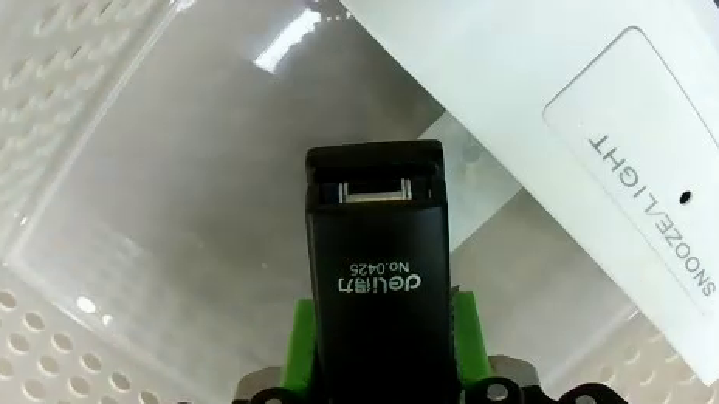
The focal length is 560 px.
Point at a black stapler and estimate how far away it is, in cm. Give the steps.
Position in the image: (374, 299)
Edges: (317, 339), (453, 329)
Span in pixels = sqrt((453 - 317)^2 + (339 - 329)^2) = 136 px
Actual span ≈ 2.8 cm
Depth = focal length * actual span / span in pixels = 560 * 2.8 / 136 = 11.5 cm
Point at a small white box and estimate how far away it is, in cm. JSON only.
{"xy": [575, 65], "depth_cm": 8.7}
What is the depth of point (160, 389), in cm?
18.0
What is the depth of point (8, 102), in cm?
9.9
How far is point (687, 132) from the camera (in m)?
0.089
